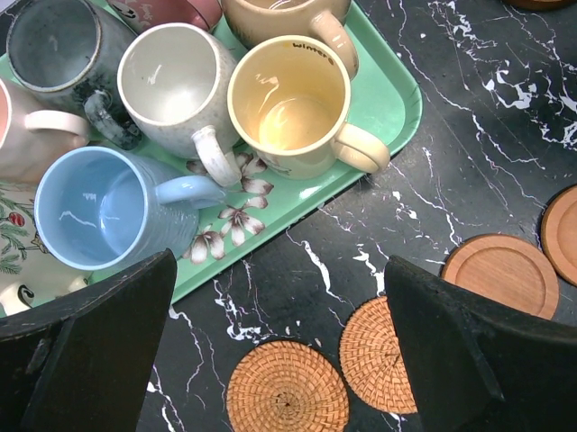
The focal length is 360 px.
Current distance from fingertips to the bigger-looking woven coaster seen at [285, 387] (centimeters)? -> Around 20.5 cm
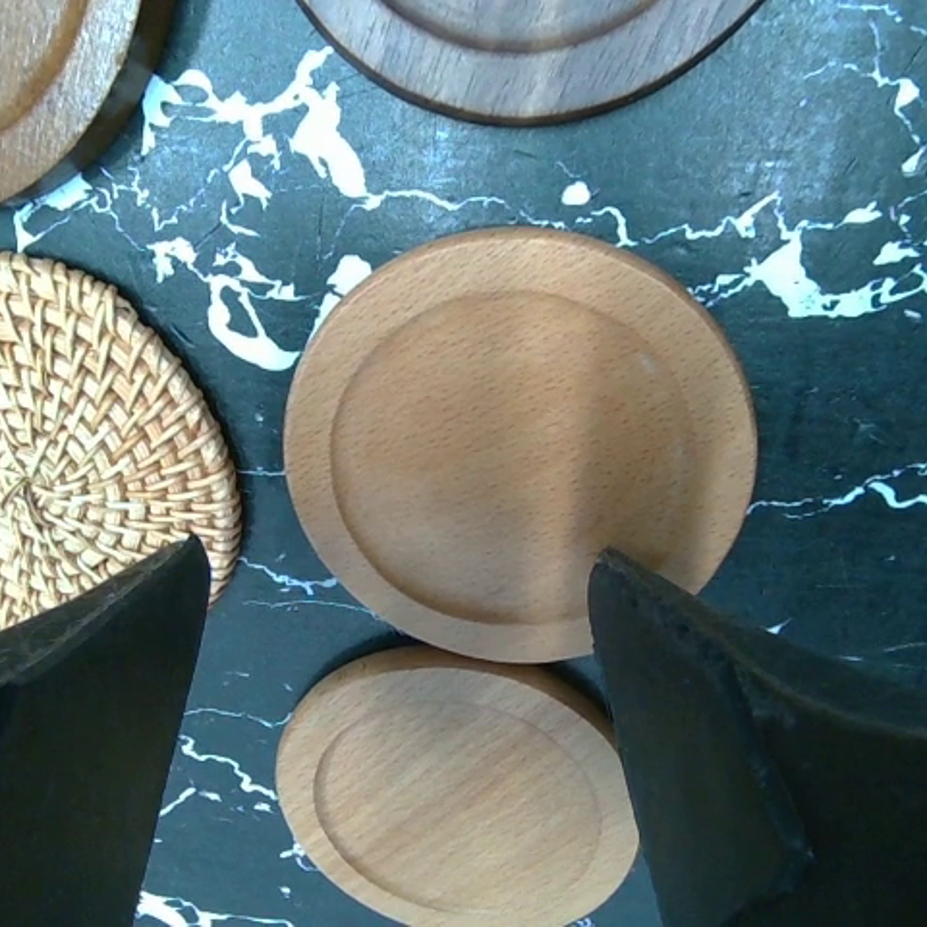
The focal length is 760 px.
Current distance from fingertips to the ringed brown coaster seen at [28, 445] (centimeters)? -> Around 8.5 cm
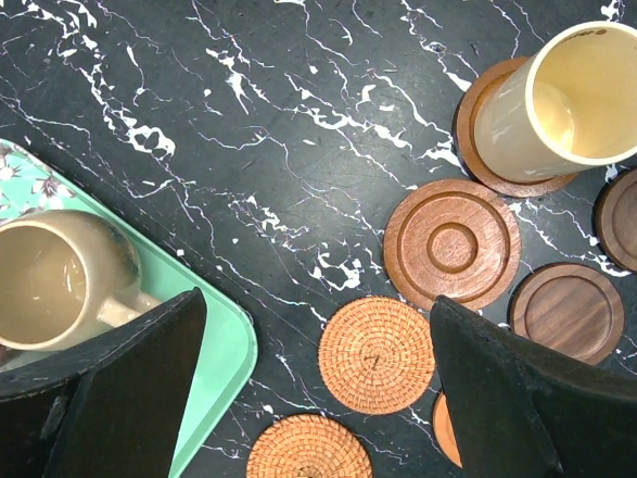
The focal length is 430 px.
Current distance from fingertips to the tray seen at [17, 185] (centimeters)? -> Around 34.3 cm
